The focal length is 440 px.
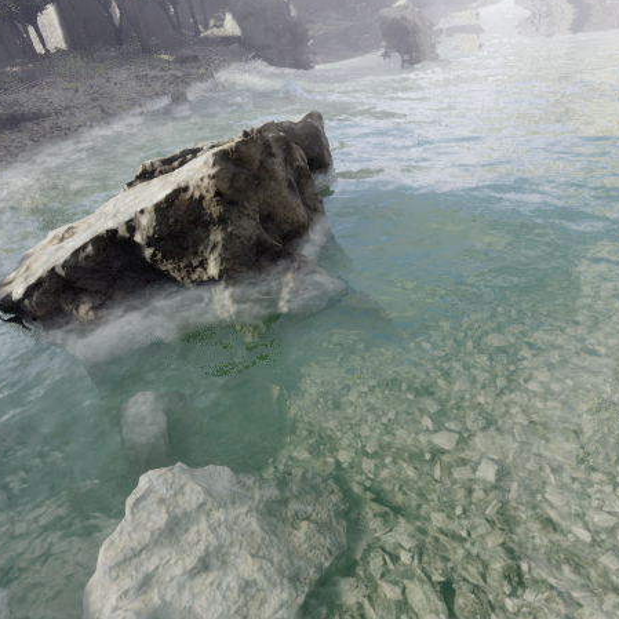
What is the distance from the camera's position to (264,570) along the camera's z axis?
3.15m

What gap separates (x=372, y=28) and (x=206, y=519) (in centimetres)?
4990

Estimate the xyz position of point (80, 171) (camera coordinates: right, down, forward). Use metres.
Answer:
(-5.34, -3.21, 10.12)

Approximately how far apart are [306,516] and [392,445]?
1.17 meters

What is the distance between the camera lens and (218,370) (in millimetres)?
5243

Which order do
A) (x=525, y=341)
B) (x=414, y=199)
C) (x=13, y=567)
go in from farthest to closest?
(x=414, y=199), (x=525, y=341), (x=13, y=567)

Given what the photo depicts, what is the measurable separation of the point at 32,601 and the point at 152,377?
7.85 ft

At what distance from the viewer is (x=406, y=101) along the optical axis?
1793 cm

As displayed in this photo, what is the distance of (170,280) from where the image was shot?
183 inches

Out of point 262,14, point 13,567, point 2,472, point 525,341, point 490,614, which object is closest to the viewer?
point 490,614

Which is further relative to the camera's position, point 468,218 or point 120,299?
point 468,218

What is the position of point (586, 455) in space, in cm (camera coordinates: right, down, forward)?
(239, 127, 389)

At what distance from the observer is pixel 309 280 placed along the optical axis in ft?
16.1

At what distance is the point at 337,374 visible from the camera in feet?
17.2

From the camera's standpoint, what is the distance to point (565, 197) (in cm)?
880

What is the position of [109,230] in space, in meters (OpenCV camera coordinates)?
(-1.91, -0.75, 4.16)

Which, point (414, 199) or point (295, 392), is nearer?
point (295, 392)

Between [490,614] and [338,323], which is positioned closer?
[490,614]

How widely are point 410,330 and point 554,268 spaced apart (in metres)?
2.50

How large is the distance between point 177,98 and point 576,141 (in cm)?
1199

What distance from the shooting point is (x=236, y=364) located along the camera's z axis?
511cm

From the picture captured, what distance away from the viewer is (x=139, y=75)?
18.8m

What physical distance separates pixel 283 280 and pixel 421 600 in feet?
10.2
